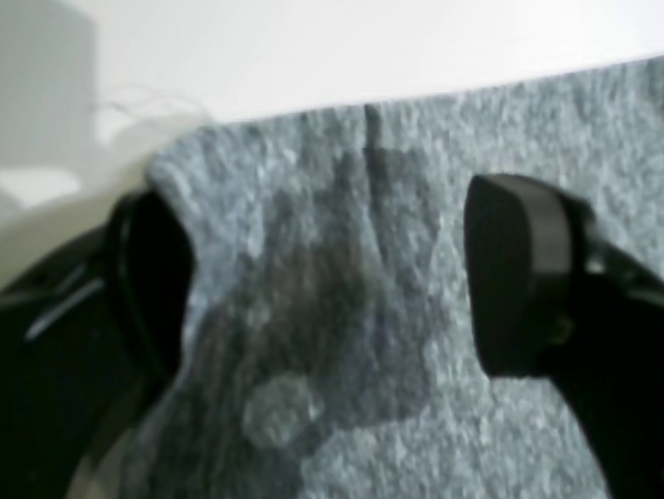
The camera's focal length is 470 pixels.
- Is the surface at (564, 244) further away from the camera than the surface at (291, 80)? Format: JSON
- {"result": false}
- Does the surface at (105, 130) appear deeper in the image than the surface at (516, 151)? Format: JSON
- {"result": false}
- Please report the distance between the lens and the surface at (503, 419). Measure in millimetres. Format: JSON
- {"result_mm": 141}
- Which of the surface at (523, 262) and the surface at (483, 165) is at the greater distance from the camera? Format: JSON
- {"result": "surface at (483, 165)"}
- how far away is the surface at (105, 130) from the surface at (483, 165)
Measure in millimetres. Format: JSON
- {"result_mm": 104}
